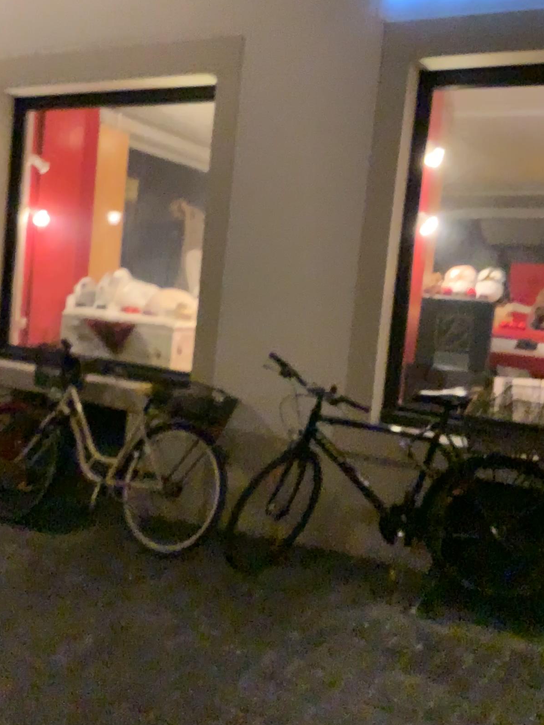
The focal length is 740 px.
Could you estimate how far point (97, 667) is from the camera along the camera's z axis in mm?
2819

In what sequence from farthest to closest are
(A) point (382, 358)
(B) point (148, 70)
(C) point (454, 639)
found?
(B) point (148, 70) > (A) point (382, 358) > (C) point (454, 639)

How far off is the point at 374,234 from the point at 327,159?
51 centimetres

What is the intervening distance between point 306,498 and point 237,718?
5.25 feet

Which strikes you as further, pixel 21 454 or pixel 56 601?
pixel 21 454

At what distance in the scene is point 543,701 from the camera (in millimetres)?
2667

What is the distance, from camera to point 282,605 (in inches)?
135

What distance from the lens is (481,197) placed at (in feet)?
12.6

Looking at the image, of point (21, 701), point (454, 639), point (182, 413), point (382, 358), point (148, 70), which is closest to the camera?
point (21, 701)

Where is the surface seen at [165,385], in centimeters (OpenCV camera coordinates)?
(-65, 14, 447)

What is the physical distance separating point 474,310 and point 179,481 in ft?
6.50

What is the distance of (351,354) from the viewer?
13.1ft

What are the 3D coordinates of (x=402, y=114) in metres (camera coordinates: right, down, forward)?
(0.67, -1.28, 3.77)

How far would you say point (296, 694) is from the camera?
2658mm

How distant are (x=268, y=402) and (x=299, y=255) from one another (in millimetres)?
850

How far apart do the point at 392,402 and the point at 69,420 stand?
2.02 meters

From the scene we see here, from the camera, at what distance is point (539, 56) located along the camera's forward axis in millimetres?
3510

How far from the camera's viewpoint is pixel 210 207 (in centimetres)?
430

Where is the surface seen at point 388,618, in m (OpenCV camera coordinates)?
(0.52, 1.13, 3.31)

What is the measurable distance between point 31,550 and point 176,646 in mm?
1397

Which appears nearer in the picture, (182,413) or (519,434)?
(519,434)

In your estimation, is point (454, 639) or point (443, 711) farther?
point (454, 639)

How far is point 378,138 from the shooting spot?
3.85 meters
